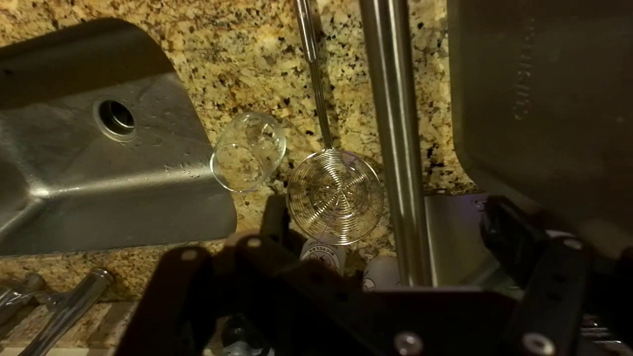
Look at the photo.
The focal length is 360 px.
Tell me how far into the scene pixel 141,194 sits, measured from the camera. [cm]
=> The depth is 92.7 cm.
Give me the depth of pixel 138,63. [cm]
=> Looks like 77.5 cm.
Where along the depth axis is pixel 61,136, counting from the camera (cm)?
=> The camera is 93.7 cm from pixel 61,136.
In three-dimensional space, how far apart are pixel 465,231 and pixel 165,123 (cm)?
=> roughly 71.0 cm
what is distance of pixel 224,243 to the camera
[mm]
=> Roughly 677 mm from the viewpoint.
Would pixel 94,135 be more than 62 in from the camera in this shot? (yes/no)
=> no
